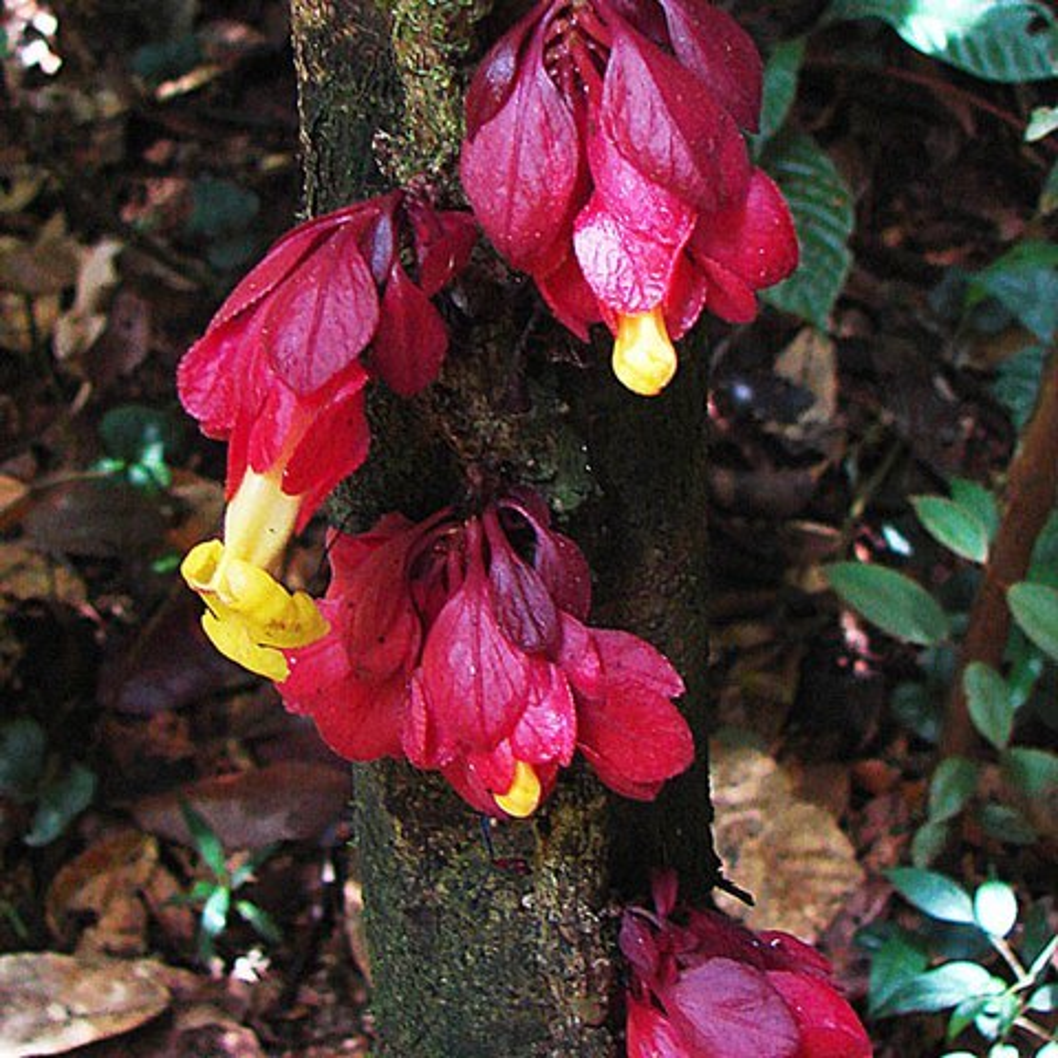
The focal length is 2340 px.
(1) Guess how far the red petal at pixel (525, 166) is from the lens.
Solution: Roughly 33.9 centimeters.
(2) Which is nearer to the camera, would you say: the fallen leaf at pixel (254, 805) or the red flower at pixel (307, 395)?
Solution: The red flower.
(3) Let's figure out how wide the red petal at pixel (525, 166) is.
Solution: Roughly 1.7 centimeters.
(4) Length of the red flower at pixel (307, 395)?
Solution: Roughly 7.3 centimeters.
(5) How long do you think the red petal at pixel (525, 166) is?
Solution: Roughly 3.4 centimeters.
